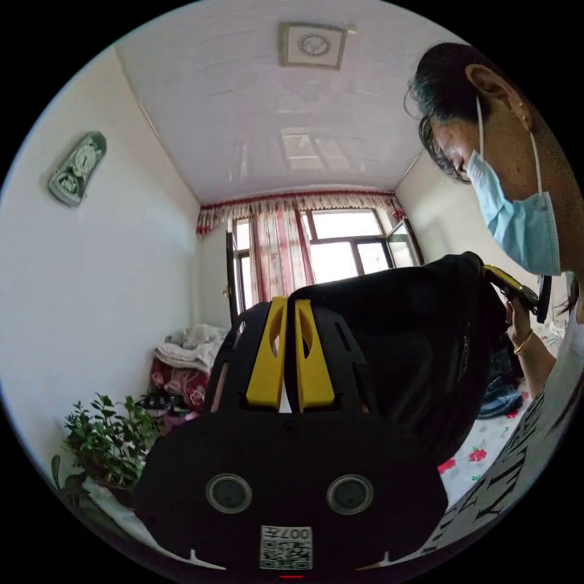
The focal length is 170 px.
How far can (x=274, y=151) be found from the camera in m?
1.735

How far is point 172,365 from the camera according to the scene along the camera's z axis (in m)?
1.103

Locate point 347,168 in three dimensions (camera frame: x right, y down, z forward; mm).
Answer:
(816, -1965, 2133)

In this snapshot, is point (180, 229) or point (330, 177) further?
point (330, 177)

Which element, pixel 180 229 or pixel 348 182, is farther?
pixel 348 182

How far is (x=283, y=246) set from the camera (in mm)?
2497

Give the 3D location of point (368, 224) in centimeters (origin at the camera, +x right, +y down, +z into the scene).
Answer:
(140.9, -136.9, 290.5)

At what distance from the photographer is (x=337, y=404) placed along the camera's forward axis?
6.1 centimetres

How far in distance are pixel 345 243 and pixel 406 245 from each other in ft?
3.623

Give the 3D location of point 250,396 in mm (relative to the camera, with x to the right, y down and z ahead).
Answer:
(-18, 40, 61)

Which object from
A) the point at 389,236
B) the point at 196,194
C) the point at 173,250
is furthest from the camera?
the point at 389,236

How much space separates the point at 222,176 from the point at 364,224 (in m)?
2.545

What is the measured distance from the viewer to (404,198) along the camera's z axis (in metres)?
2.411

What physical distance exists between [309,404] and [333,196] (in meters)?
3.101

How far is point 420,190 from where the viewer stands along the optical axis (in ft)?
6.511

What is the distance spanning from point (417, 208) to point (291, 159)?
2.153m

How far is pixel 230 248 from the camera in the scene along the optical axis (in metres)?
2.052

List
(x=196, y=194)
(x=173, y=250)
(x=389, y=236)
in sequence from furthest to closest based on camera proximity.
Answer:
(x=389, y=236)
(x=196, y=194)
(x=173, y=250)

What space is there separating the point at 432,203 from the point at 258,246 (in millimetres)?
2780

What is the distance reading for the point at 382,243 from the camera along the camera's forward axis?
2.912 meters

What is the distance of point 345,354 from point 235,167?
265.1 centimetres

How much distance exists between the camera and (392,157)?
183.4 centimetres

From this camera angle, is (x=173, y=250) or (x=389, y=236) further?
(x=389, y=236)
